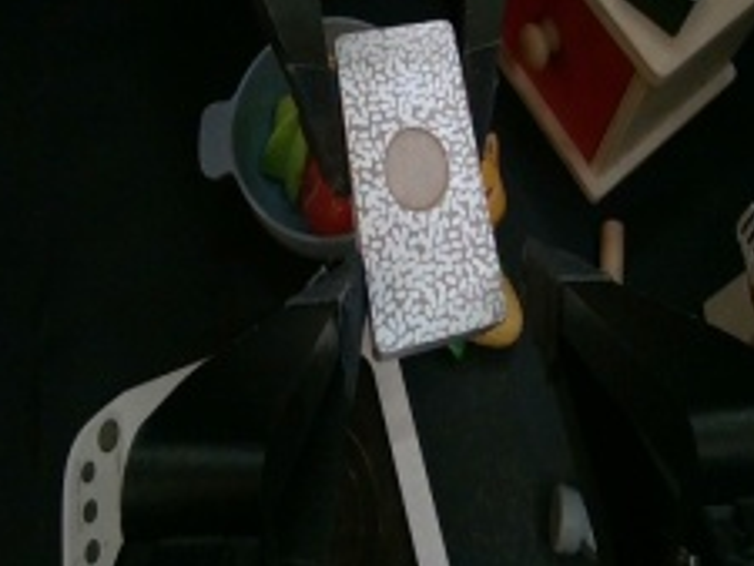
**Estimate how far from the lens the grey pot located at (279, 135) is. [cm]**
32.6 cm, roughly.

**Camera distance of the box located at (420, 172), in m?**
About 0.155 m from the camera.

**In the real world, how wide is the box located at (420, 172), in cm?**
Something like 3.6 cm.

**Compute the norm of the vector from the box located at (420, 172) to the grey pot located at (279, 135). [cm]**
Estimated: 19.3 cm.

